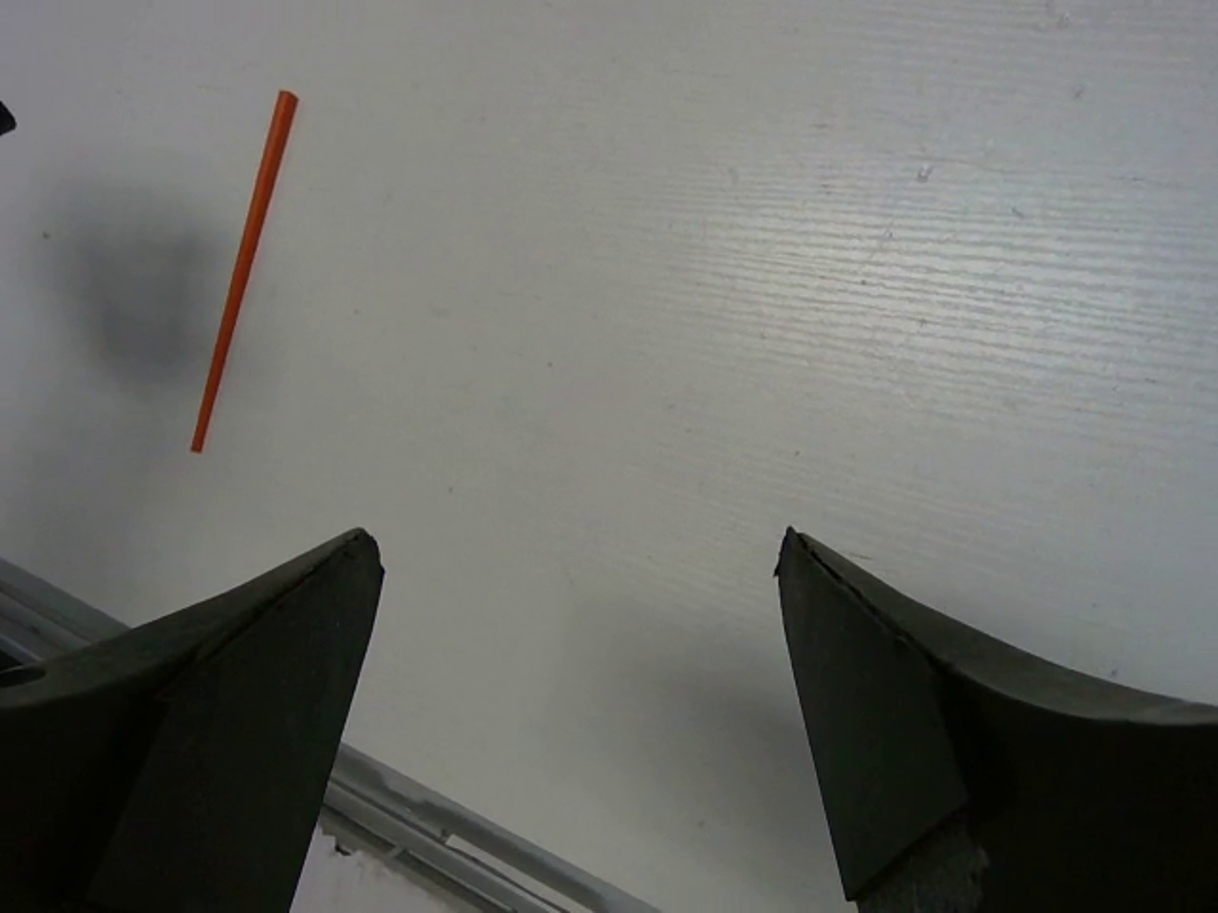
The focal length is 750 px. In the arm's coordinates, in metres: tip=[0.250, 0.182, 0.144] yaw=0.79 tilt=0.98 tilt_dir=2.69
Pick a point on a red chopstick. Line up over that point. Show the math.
Red chopstick: pixel (286, 105)
Spot straight below the gripper: (751, 521)
Error right in the picture ≈ -0.226 m
Error up in the picture ≈ 0.195 m
Picture right, in the arm's axes = (cos(yaw), sin(yaw)) = (cos(0.79), sin(0.79)) = (0.704, 0.710)
Picture up, in the arm's axes = (-sin(yaw), cos(yaw)) = (-0.710, 0.704)
Move = error right · picture right + error up · picture up = -0.226 · (0.704, 0.710) + 0.195 · (-0.710, 0.704) = (-0.298, -0.023) m
Target = tip + move = (0.250, 0.182) + (-0.298, -0.023) = (-0.048, 0.159) m
Length of the move = √((-0.298)² + (-0.023)²) = 0.299 m
Lined up before the move (within 0.02 m)? 0.299 ≥ 0.02, so no
